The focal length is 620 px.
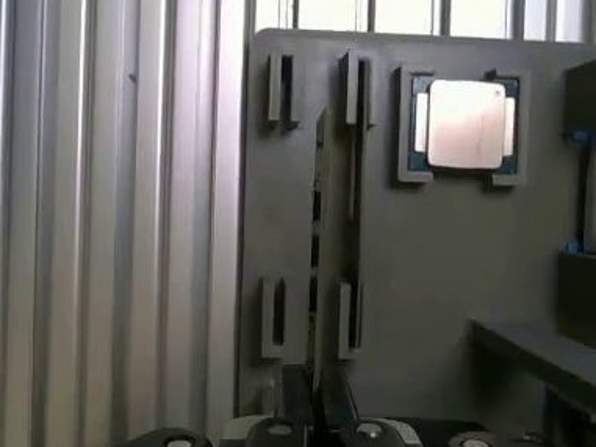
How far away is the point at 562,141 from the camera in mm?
323

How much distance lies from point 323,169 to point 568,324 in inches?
5.87

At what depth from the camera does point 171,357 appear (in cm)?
31.0

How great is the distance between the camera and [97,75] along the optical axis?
0.303 metres

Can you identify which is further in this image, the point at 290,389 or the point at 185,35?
the point at 185,35

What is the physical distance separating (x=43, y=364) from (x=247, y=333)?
10.5cm

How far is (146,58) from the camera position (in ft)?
1.002

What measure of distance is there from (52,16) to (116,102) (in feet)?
0.182

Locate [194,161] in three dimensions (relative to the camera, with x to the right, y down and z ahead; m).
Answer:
(-0.053, -0.031, 0.310)

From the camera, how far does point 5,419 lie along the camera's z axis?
0.987 feet

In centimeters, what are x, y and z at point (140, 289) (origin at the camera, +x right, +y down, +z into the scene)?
(-8.0, 3.4, 30.8)

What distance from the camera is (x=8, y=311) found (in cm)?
29.9

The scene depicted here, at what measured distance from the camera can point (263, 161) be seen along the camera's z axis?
309 mm

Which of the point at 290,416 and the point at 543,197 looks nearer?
the point at 290,416

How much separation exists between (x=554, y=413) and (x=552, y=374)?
0.330 feet

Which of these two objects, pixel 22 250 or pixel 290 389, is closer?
pixel 290 389

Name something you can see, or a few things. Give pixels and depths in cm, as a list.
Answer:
- ram (332, 222): 31.1 cm
- grey holder plate (446, 283): 31.9 cm

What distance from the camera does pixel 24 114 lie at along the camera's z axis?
299 millimetres
